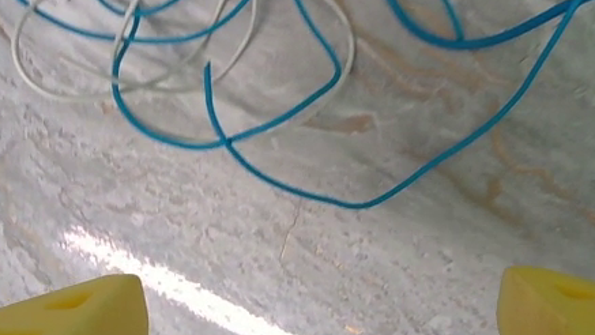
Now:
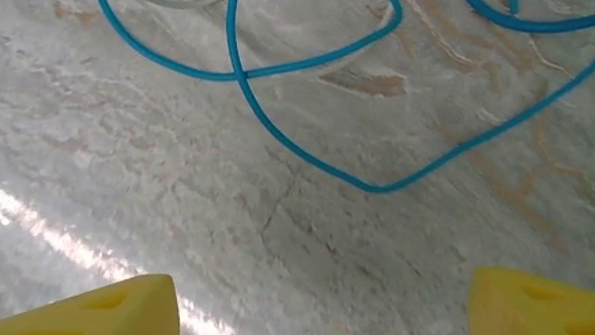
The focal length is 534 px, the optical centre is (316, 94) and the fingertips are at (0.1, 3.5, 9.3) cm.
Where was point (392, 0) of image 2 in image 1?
[333, 58]
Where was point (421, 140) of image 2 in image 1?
[395, 164]
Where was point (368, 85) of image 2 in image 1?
[344, 125]
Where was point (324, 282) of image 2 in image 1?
[336, 294]
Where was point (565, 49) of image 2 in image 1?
[507, 65]
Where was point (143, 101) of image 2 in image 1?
[174, 167]
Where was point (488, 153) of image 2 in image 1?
[455, 165]
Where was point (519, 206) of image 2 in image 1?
[491, 207]
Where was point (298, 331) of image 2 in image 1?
out of view
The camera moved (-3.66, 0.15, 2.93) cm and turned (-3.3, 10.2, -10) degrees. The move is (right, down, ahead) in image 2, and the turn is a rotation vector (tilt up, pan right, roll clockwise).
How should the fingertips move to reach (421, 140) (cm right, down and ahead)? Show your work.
In image 1: (395, 164)
Lens distortion: small
Corrected for the turn = (395, 164) rotated by (3.3, -10.2, 10) degrees = (289, 137)
Parallax in x = 289 - 421 = -132 px
Pixels from centre = 289 - 316 = -27 px
Depth = (focal length · move right - pixels from centre · move ahead) / parallax = (534 · (-3.66) - (-27) · 2.93) / (-132) = (-1954.44 - (-79.11)) / (-132) = -1875.33 / (-132) = 14.2 cm
Right of the camera = (x - centre x) · depth / focal length = (421 - 316) · 14.2 / 534 = 2.8 cm
Down from the camera = (y - centre y) · depth / focal length = (140 - 94) · 14.2 / 534 = 1.2 cm
From the fingertips = (right, down, depth) - fingertips = (2.8, 1.2, 14.2) - (0.1, 3.5, 9.3) = (2.7, -2.3, 4.9) cm
Between the fingers? no
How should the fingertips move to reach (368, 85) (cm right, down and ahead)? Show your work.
In image 1: (344, 125)
Lens distortion: small
Corrected for the turn = (344, 125) rotated by (3.3, -10.2, 10) degrees = (246, 90)
Parallax in x = 246 - 368 = -122 px
Pixels from centre = 246 - 316 = -70 px
Depth = (focal length · move right - pixels from centre · move ahead) / parallax = (534 · (-3.66) - (-70) · 2.93) / (-122) = (-1954.44 - (-205.1)) / (-122) = -1749.34 / (-122) = 14.3 cm
Right of the camera = (x - centre x) · depth / focal length = (368 - 316) · 14.3 / 534 = 1.4 cm
Down from the camera = (y - centre y) · depth / focal length = (85 - 94) · 14.3 / 534 = -0.2 cm
From the fingertips = (right, down, depth) - fingertips = (1.4, -0.2, 14.3) - (0.1, 3.5, 9.3) = (1.3, -3.7, 5.0) cm
Between the fingers? no
